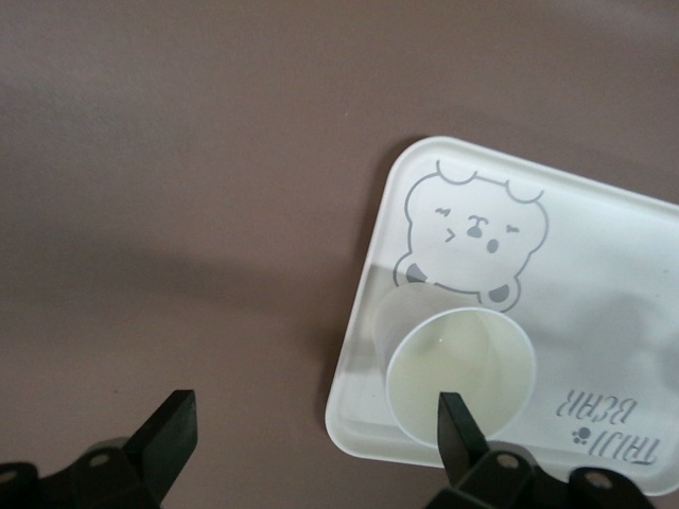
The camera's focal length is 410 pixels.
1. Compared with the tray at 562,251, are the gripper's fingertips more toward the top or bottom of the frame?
bottom
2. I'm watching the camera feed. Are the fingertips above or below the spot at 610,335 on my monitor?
below
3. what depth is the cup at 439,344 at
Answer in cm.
27.8 cm
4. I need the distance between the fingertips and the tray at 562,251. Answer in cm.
21.2 cm
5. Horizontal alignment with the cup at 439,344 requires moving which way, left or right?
right
